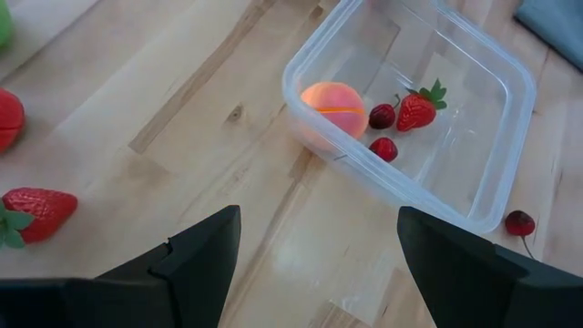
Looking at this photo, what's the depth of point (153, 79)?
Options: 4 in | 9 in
9 in
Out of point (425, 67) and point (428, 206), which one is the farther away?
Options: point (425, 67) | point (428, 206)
point (425, 67)
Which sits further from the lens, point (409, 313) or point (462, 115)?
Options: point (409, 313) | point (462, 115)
point (462, 115)
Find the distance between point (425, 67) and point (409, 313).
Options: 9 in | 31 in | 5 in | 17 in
9 in
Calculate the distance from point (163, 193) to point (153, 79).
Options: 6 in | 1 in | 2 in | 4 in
4 in
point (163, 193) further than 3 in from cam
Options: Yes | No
Yes
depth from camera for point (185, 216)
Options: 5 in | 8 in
8 in
